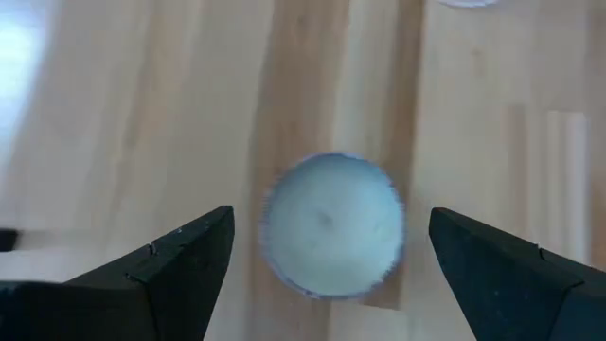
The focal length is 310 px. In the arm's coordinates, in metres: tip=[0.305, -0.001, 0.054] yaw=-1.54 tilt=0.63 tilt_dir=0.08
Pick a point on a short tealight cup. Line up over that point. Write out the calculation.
Short tealight cup: pixel (330, 227)
Where the gripper would land: (331, 232)
Gap right in the image ≈ 0.000 m
Gap up in the image ≈ 0.002 m
Image right, in the arm's axes = (cos(yaw), sin(yaw)) = (cos(-1.54), sin(-1.54)) = (0.031, -1.000)
Image up, in the arm's axes = (-sin(yaw), cos(yaw)) = (1.000, 0.031)
Move = gap right × image right + gap up × image up = 0.000 × (0.031, -1.000) + 0.002 × (1.000, 0.031) = (0.002, 0.000) m
Goal = tip + move = (0.305, -0.001) + (0.002, 0.000) = (0.307, -0.001) m
Distance to move = √(0.002² + 0.000²) = 0.002 m
Lined up to begin with (within 0.02 m)? 0.002 < 0.02, so yes
